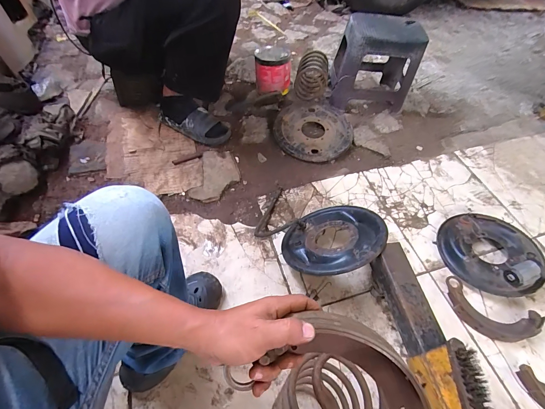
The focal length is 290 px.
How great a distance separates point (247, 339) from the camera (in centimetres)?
27.5

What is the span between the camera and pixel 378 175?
1039 millimetres

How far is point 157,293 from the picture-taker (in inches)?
11.97

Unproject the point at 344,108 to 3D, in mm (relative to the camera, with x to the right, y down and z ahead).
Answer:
(307, -408, 1221)

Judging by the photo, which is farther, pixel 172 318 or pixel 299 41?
pixel 299 41

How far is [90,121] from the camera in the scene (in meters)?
1.06

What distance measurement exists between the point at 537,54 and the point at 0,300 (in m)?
2.37

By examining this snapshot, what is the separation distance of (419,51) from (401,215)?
599 mm

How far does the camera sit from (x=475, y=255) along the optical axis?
33.01 inches

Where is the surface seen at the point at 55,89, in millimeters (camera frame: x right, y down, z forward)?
(-841, -444, 1116)

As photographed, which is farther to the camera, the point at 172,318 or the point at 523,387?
the point at 523,387

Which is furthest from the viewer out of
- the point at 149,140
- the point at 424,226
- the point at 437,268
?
the point at 149,140

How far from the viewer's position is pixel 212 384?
0.64 meters

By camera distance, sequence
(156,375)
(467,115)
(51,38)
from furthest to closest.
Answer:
(51,38)
(467,115)
(156,375)

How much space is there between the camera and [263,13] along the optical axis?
5.696 feet

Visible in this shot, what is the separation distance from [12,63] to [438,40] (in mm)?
2028

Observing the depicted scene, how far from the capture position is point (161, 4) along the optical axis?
69.5cm

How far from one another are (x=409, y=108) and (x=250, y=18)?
109.1 cm

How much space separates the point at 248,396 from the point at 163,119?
928 millimetres

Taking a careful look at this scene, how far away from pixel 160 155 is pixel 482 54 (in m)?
1.75

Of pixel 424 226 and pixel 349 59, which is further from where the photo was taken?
pixel 349 59

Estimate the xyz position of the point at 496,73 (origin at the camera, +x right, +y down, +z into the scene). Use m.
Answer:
(1.111, -0.649, 1.433)

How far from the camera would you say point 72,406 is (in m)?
0.31
